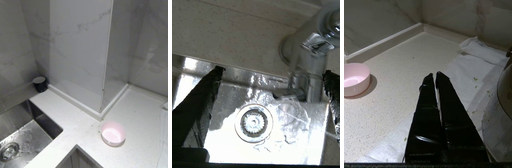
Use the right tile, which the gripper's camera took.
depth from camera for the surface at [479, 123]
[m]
about 0.354 m
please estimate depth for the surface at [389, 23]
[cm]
about 59.0 cm
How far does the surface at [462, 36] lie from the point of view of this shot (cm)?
about 64.8 cm
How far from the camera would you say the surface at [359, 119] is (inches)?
about 14.6 in
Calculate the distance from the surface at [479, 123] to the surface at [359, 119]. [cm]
about 29.6 cm
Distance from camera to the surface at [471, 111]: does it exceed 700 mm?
no
